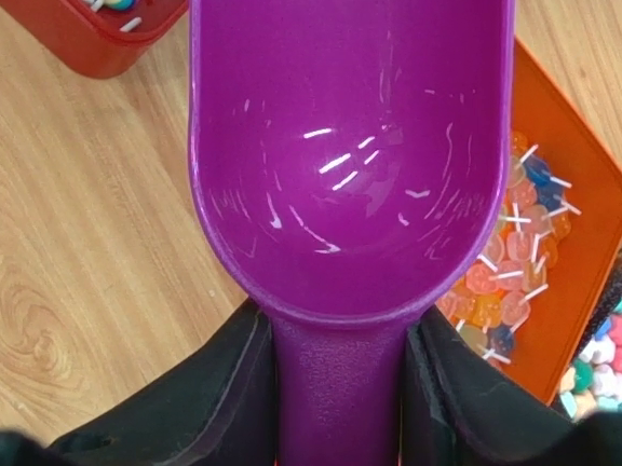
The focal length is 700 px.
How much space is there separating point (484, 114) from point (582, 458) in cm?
9.0

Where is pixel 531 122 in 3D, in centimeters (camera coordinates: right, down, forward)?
(15.1, -7.6, 47.0)

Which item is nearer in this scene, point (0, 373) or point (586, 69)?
point (0, 373)

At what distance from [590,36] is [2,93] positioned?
1.449 feet

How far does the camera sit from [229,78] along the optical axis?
12.6 centimetres

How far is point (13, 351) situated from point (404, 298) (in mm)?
253

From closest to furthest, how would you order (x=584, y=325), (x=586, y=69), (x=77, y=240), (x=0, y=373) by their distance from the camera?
(x=0, y=373) < (x=77, y=240) < (x=584, y=325) < (x=586, y=69)

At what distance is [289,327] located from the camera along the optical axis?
0.122 meters

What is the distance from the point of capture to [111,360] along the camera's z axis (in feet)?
1.113

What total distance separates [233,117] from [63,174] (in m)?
0.233

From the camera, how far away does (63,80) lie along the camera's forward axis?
34.0cm

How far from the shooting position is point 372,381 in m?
0.122

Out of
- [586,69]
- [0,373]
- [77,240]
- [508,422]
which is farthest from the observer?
[586,69]

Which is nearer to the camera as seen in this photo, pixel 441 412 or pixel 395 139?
pixel 441 412

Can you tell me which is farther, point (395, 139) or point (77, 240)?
point (77, 240)

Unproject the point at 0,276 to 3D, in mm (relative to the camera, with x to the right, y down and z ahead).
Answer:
(-140, 20, 318)

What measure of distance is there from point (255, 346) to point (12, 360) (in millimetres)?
244

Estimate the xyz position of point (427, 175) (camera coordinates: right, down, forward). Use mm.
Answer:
(21, -10, 124)

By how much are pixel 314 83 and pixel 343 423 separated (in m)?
0.061

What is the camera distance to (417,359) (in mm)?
104

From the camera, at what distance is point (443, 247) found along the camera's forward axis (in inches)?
4.72

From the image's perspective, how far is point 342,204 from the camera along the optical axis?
0.127 m

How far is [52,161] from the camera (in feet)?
1.093
